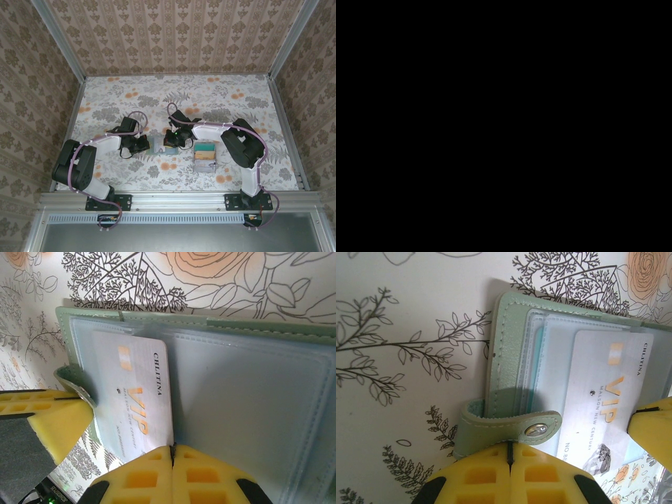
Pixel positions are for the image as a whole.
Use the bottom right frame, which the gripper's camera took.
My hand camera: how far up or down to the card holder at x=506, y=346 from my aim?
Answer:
49 mm up
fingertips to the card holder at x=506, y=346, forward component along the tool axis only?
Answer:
about 5 mm
